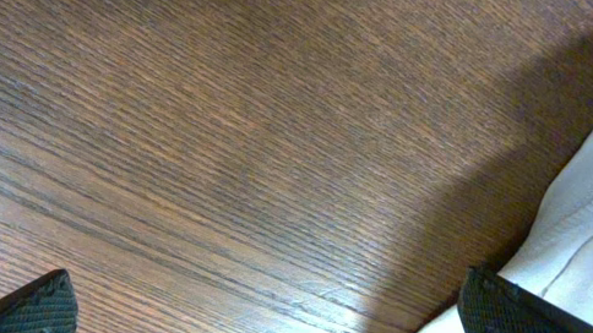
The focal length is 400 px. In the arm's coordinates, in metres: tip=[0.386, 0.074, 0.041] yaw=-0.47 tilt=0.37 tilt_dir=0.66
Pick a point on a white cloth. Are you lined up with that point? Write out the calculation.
White cloth: at (586, 258)
Where the gripper would land: (245, 222)
Error right in the picture ≈ 0.152 m
Error up in the picture ≈ -0.024 m
Picture right, in the arm's axes = (cos(yaw), sin(yaw)) = (cos(-0.47), sin(-0.47)) = (0.892, -0.453)
Picture up, in the arm's axes = (-sin(yaw), cos(yaw)) = (0.453, 0.892)
Move = error right * picture right + error up * picture up = 0.152 * (0.892, -0.453) + (-0.024) * (0.453, 0.892) = (0.125, -0.090) m
Target = tip + move = (0.386, 0.074) + (0.125, -0.090) = (0.511, -0.016) m
Length of the move = sqrt(0.125^2 + (-0.090)^2) = 0.154 m
Lined up (within 0.02 m)? 0.154 >= 0.02, so no
